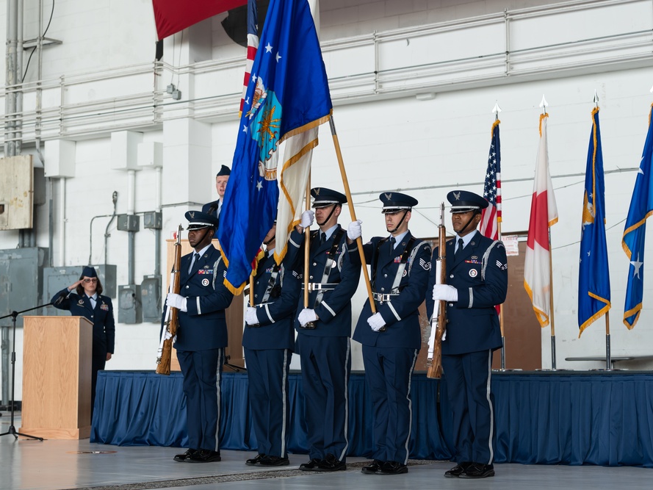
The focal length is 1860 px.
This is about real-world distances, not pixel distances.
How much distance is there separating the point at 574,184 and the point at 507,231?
45.6 inches

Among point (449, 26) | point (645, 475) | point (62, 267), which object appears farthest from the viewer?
point (62, 267)

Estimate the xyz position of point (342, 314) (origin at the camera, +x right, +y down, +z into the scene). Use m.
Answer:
(0.10, 0.43, 11.50)

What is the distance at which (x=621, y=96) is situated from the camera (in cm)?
1890

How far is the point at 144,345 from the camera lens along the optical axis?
2427cm

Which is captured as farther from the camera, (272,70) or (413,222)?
(413,222)

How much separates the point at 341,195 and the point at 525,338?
29.8 feet

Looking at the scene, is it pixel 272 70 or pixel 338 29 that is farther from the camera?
pixel 338 29

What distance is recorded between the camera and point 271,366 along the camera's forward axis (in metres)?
12.0

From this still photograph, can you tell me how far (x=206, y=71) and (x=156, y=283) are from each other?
279cm

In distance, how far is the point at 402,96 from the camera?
21.4 meters

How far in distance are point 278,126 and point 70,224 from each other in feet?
48.5

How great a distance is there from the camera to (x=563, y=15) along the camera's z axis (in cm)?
1924

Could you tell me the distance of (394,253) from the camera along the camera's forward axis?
447 inches

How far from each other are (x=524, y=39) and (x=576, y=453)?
8.25m

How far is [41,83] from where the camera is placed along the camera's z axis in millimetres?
26108

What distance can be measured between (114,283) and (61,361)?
9.03 m

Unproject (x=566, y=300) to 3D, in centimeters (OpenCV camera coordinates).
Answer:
(248, 58, 1926)

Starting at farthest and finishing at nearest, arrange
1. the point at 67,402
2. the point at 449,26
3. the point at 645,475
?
the point at 449,26, the point at 67,402, the point at 645,475

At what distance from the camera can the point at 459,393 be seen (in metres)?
11.0

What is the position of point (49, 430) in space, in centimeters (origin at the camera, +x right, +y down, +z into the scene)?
(-240, 161, 1612)

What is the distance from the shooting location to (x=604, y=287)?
1521cm
